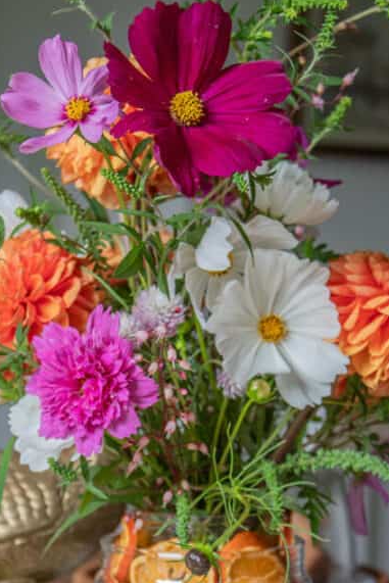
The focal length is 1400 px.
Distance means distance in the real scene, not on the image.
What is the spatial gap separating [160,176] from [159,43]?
0.12m

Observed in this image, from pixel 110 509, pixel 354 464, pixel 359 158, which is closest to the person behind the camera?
pixel 354 464

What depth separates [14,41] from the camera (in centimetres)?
320

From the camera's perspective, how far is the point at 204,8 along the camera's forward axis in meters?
0.72

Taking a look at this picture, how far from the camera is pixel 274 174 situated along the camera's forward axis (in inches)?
30.5

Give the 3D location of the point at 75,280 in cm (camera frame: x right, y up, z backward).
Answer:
(-7, 1, -79)

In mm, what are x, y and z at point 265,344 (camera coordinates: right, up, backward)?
(38, -28, -753)

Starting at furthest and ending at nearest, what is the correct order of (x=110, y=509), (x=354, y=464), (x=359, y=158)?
(x=359, y=158) → (x=110, y=509) → (x=354, y=464)

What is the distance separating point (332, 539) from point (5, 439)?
6.27 ft

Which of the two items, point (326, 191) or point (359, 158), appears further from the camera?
point (359, 158)

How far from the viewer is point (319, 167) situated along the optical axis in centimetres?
304

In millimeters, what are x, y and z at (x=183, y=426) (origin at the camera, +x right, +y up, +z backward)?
(-6, -76, -792)

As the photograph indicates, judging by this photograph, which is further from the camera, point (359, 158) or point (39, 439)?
point (359, 158)

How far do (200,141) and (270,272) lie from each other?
9 cm

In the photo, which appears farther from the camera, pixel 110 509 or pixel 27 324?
pixel 110 509

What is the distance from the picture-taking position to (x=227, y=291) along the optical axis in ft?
2.44

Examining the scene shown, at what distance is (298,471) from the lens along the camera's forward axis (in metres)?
0.79

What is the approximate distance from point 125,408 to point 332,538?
2.08 feet

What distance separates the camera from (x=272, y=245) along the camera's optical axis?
30.7 inches

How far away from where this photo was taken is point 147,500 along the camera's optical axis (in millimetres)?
820

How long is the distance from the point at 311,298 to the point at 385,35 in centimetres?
240

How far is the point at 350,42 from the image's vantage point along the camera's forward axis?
3.01 meters

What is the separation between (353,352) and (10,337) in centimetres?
19
